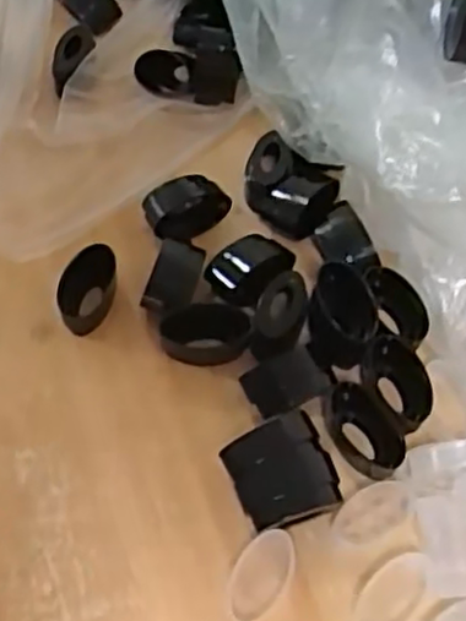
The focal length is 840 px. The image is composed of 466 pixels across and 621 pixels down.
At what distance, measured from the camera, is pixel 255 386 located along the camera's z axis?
0.307 meters

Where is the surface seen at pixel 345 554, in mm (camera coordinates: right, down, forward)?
(38, 82, 290)

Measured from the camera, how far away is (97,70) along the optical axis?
1.230 ft

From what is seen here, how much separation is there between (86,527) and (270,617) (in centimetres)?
6.9

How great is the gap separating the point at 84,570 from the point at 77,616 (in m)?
0.015

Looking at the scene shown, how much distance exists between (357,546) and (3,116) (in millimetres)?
231

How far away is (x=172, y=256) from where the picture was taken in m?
0.332

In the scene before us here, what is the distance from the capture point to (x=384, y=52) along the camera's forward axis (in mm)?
312

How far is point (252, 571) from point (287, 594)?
0.046ft

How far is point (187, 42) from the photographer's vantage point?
0.399 metres

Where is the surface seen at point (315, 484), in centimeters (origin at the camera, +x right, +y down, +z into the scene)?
(2.8, 5.9, 28.8)

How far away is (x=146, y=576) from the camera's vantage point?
28.4 cm

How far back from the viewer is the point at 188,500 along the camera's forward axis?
11.80 inches

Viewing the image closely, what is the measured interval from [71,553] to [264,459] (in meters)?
0.073

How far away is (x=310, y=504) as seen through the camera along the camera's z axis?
0.937 ft

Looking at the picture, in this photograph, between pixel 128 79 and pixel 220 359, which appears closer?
pixel 220 359

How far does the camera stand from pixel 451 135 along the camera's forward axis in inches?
11.17

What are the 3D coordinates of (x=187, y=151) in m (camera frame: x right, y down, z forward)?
(-0.021, -0.071, 0.368)

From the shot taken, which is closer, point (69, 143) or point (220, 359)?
point (220, 359)

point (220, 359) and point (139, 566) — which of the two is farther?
point (220, 359)

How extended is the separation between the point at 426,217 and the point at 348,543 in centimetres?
11.4

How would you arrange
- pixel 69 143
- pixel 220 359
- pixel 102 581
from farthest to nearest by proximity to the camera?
pixel 69 143
pixel 220 359
pixel 102 581

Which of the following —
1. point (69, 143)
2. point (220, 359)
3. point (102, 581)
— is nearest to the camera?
point (102, 581)
